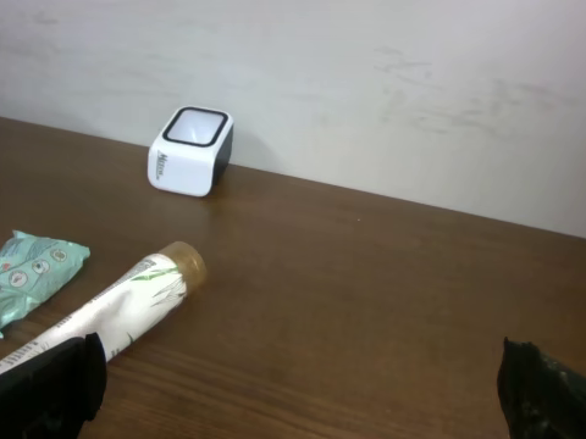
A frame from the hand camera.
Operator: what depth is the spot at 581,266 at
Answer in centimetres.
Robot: 51.0 cm.
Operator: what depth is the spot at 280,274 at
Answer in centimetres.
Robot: 40.9 cm.
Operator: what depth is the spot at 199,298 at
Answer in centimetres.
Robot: 36.1 cm.
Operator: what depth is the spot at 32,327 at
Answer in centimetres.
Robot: 30.7 cm.
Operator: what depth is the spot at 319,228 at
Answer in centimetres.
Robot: 50.2 cm.
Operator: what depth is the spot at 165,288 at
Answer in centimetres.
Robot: 30.9 cm.
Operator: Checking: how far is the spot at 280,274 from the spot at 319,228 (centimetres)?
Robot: 11.4 cm.
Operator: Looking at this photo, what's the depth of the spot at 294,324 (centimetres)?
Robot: 34.7 cm.
